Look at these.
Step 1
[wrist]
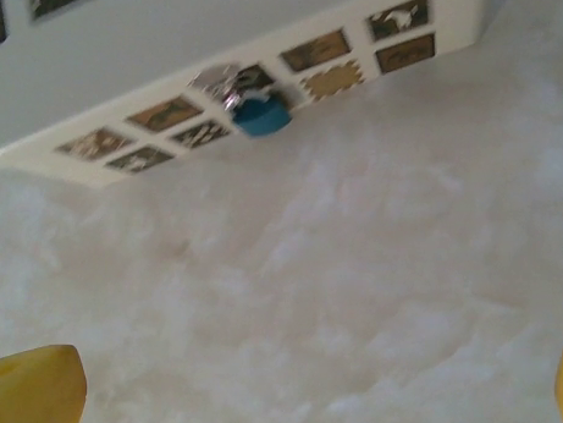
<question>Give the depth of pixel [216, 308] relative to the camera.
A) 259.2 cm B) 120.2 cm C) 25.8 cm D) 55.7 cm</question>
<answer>C)</answer>
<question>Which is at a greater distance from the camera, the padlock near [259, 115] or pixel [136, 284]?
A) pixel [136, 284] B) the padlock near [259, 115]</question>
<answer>A)</answer>
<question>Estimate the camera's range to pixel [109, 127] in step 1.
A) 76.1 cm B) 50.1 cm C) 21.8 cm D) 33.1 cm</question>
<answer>C)</answer>
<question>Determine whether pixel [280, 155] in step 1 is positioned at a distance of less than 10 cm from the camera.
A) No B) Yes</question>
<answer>A)</answer>
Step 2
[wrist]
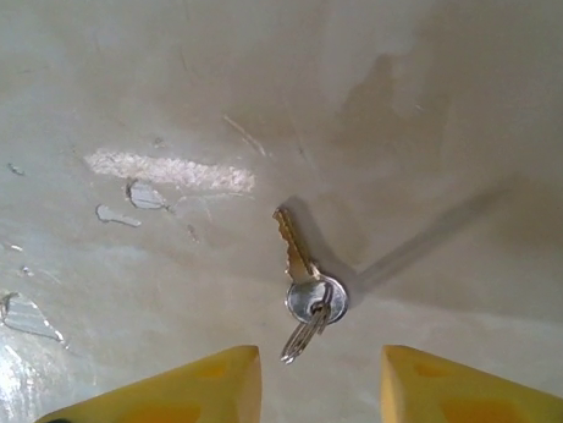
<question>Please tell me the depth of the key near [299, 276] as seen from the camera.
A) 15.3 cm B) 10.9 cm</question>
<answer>B)</answer>
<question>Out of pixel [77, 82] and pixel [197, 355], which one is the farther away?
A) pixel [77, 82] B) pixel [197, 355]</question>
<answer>B)</answer>
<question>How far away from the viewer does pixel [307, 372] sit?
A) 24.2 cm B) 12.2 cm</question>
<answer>B)</answer>
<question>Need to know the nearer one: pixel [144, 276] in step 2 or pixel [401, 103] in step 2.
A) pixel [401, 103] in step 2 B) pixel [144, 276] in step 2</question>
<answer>A)</answer>
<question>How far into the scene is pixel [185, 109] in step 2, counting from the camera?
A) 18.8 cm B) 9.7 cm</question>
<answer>B)</answer>
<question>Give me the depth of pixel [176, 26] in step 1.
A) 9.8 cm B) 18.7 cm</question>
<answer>B)</answer>
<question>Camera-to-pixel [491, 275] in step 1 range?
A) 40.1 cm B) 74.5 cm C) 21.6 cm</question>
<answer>C)</answer>
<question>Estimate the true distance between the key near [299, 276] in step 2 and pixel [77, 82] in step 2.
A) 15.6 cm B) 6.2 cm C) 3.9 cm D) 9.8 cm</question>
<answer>B)</answer>
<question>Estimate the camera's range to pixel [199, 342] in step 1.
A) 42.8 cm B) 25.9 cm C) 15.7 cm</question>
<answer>B)</answer>
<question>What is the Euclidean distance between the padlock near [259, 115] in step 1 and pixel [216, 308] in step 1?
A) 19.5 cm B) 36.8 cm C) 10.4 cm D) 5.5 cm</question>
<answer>C)</answer>
